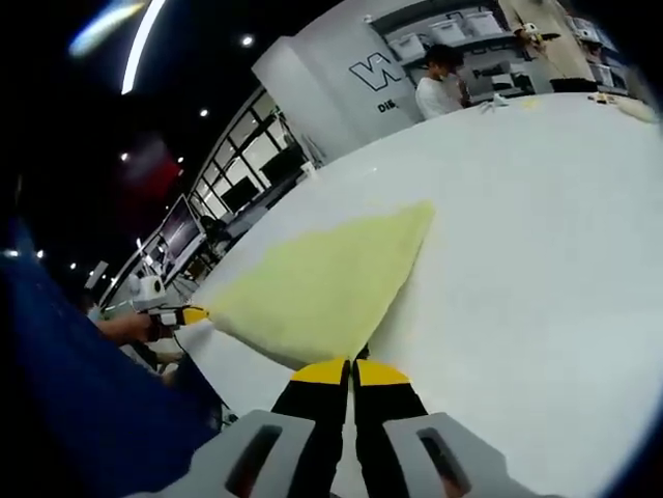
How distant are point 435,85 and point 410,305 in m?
1.470

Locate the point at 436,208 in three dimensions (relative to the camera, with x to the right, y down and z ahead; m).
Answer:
(0.119, -0.066, 0.258)

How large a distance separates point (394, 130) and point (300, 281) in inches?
107.75

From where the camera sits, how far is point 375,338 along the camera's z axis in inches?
6.56

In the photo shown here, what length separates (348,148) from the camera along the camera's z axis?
8.342 feet

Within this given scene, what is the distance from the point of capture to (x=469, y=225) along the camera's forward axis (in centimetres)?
20.0

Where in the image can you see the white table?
(539, 227)

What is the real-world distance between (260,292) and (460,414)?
31.2 cm

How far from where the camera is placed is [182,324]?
0.310 metres

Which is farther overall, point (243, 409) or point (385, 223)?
point (385, 223)

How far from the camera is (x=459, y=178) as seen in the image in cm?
28.3

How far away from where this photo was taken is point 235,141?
3.806 meters

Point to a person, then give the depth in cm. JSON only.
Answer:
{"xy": [440, 83], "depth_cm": 95.2}

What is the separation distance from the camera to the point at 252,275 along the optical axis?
41.2 centimetres

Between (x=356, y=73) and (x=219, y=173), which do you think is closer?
(x=356, y=73)

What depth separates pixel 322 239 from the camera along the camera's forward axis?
0.366 m

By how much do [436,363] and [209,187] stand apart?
256.87 inches

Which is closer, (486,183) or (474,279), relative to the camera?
(474,279)

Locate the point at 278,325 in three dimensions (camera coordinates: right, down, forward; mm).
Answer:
(-74, 73, 231)
